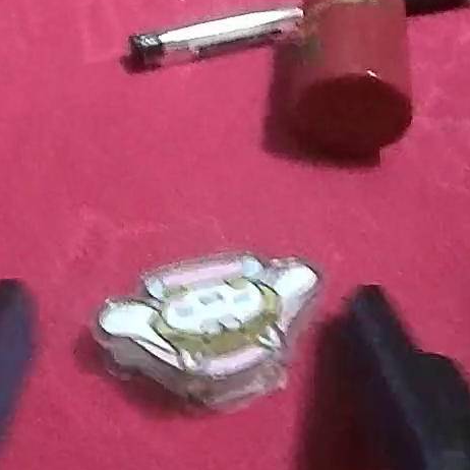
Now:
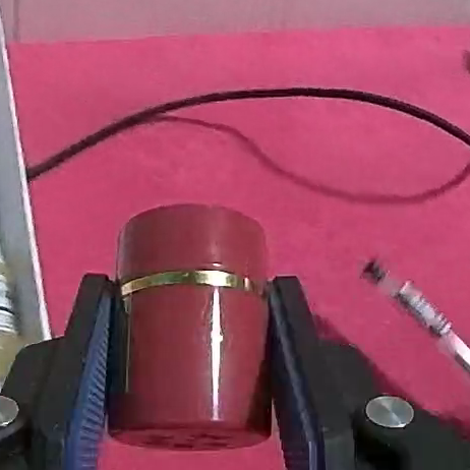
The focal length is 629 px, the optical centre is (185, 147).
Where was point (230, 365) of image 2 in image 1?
moved
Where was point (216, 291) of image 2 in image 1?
moved
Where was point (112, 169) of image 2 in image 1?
out of view
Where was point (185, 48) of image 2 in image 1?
out of view
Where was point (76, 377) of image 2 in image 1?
on the gripper
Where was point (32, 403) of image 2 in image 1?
on the gripper
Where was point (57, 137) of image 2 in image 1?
out of view
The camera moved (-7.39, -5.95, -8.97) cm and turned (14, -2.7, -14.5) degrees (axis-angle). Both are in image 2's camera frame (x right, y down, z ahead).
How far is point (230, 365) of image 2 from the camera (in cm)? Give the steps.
Same point in image 1: it moved, so can't triangulate
Depth by eye ≈ 9.8 cm
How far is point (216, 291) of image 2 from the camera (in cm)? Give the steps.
Same point in image 1: it moved, so can't triangulate
Depth by eye ≈ 10.3 cm
